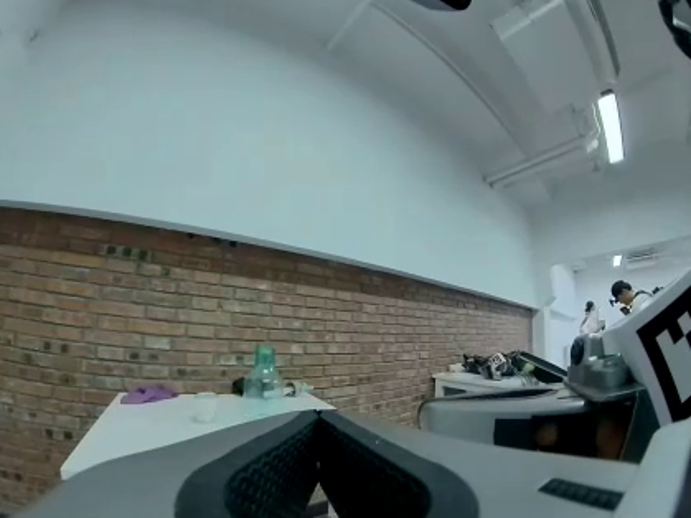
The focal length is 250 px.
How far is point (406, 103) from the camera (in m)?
1.853
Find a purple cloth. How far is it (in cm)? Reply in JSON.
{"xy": [142, 395], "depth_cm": 78.5}
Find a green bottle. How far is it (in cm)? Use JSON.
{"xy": [263, 383], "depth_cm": 74.9}
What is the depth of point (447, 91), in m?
1.787
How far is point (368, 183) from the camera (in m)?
1.436
